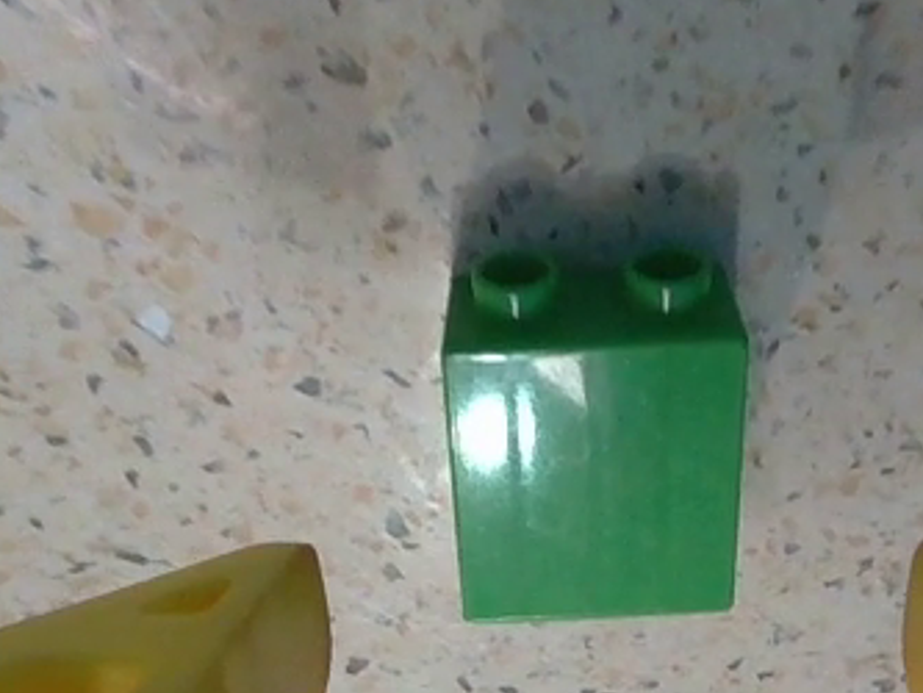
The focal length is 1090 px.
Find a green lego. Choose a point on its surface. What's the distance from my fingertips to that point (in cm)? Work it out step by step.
Where the fingertips would meet: at (616, 597), depth ~ 9.3 cm
Green lego: at (591, 383), depth ~ 11.2 cm
Forward = object depth - fingertip depth = 11.2 - 9.3 = 1.9 cm
Right of the fingertips ~ -0.2 cm
Down from the fingertips ~ -1.5 cm
Total distance = sqrt(forward**2 + right**2 + down**2) = sqrt(1.9**2 + (-0.2)**2 + (-1.5)**2) = 2.4 cm
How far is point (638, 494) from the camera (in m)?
0.118
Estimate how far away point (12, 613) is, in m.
0.139
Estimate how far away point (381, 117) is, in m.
0.115
